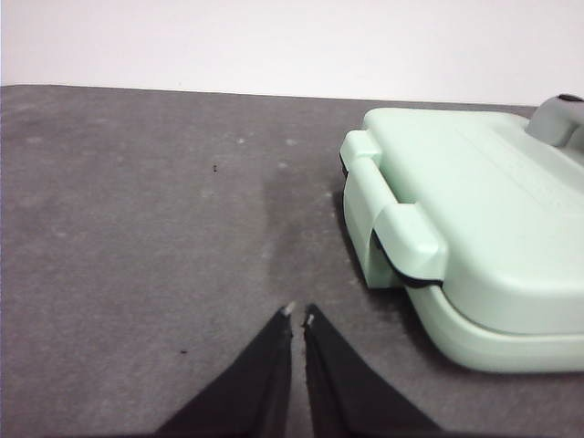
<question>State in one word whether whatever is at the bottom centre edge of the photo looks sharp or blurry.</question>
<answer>Blurry</answer>
<question>Given the spot at (99, 342) and the spot at (16, 58), return the one farther from the camera.</question>
<answer>The spot at (16, 58)</answer>
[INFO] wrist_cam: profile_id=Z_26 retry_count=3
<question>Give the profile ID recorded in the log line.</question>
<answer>The profile ID is Z_26.</answer>
<question>the spot at (470, 21) or the griddle cover at (474, 219) nearer to camera</question>
<answer>The griddle cover at (474, 219)</answer>
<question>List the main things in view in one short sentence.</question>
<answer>A pale green, rounded case-like object sits on a dark surface in front of a pale wall, with dark gripper tips at the bottom edge.</answer>
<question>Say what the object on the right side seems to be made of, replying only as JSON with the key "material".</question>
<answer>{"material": "plastic"}</answer>
